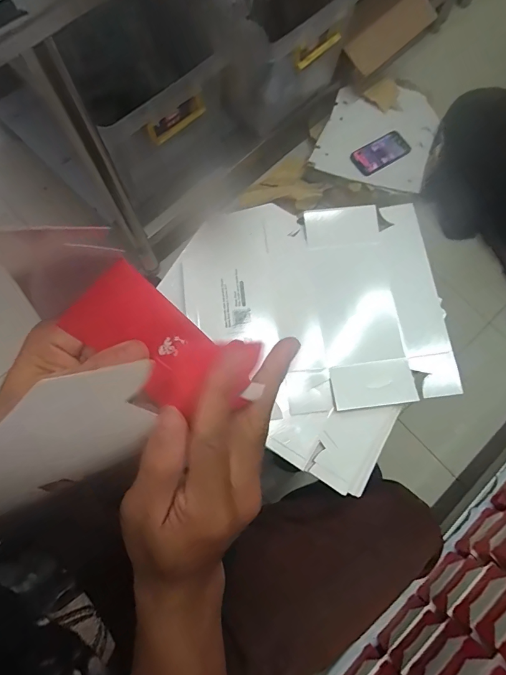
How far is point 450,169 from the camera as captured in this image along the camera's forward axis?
1.121 meters

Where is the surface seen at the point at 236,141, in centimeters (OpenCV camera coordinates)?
(-4.3, -51.0, 102.2)

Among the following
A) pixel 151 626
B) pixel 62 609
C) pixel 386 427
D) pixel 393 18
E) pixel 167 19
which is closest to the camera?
pixel 151 626

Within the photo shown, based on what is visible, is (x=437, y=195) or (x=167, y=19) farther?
(x=437, y=195)

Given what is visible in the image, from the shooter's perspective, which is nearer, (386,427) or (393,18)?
(386,427)

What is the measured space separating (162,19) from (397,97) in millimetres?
693

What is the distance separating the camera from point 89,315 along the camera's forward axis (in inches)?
9.07

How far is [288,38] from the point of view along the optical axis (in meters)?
0.821

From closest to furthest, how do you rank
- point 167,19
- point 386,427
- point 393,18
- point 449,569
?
point 386,427 < point 449,569 < point 167,19 < point 393,18

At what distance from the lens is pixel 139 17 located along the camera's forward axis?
81.0cm

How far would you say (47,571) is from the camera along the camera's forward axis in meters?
0.357

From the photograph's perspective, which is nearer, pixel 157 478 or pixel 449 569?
pixel 157 478

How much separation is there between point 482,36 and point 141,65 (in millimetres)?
1355

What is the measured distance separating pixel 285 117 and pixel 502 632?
1.140m

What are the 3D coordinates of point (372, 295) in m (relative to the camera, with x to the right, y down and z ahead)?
(0.175, -0.062, 0.573)

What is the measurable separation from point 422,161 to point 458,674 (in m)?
1.116

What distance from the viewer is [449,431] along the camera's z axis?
105.1cm

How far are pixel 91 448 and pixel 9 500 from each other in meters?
0.076

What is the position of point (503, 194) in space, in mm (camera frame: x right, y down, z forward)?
(665, -380, 1040)

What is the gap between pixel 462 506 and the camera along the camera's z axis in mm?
840

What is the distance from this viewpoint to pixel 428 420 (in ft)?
3.521

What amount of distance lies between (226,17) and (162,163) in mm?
348

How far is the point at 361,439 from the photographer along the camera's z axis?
50.2 cm
